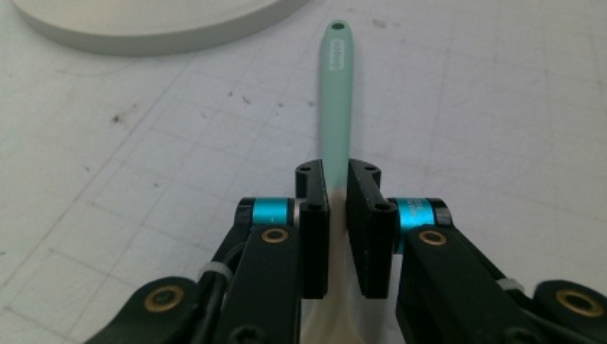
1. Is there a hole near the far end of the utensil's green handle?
Yes, there is a hole near the far end of the green handle.
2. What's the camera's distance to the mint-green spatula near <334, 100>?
13.9cm.
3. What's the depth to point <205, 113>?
14.4cm.
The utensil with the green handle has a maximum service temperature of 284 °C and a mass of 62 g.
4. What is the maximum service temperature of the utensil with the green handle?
The maximum service temperature of the utensil is 284 °C.
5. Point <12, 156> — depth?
13.3cm.
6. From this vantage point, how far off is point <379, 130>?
13.8cm.
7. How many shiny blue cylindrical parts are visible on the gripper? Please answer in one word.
Two
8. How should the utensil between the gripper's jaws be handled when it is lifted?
It should be gripped firmly but gently so that it neither slips nor twists between the jaws.
